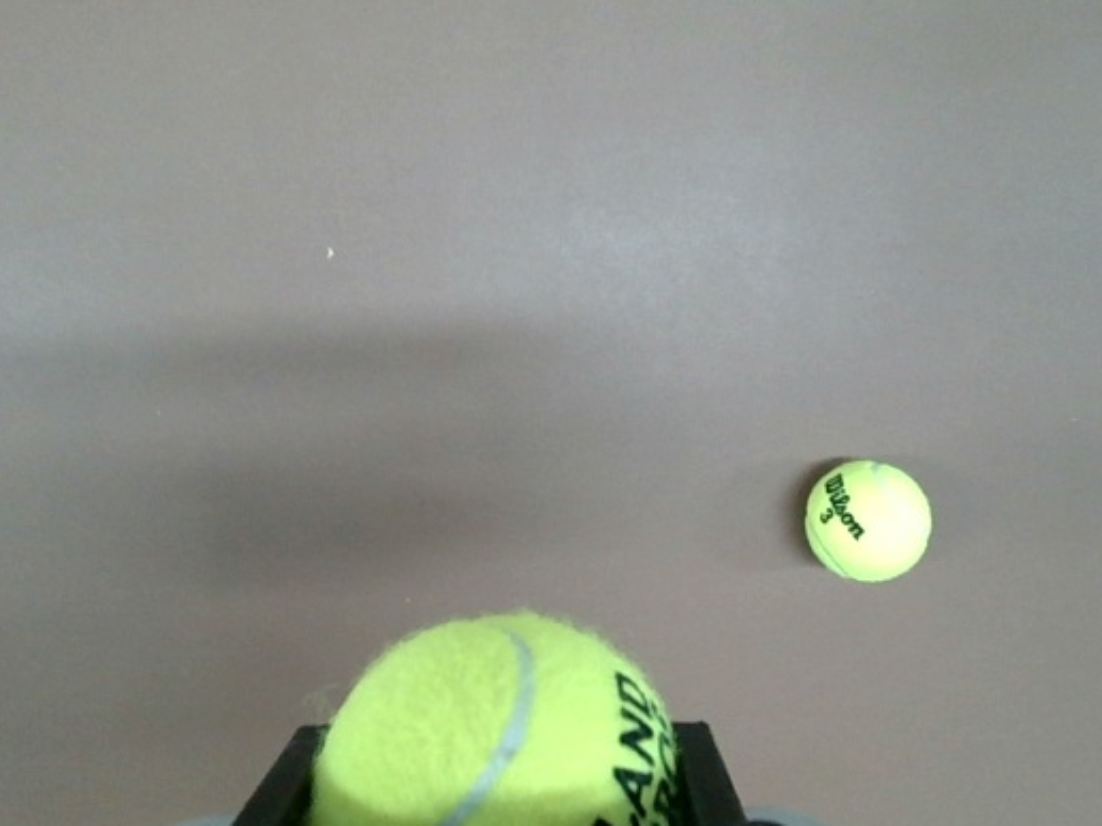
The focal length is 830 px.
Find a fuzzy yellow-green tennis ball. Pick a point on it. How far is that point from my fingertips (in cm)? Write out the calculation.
Where the fingertips would meet: pixel (503, 756), depth ~ 16.4 cm
Fuzzy yellow-green tennis ball: pixel (494, 820), depth ~ 11.2 cm
Ahead = object depth - fingertip depth = 11.2 - 16.4 = -5.2 cm
Right of the fingertips ~ 0.2 cm
Down from the fingertips ~ -1.0 cm
Distance = sqrt(ahead**2 + right**2 + down**2) = sqrt((-5.2)**2 + 0.2**2 + (-1.0)**2) = 5.3 cm
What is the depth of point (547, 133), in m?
0.453
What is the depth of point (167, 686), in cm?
50.4
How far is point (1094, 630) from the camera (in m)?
0.521
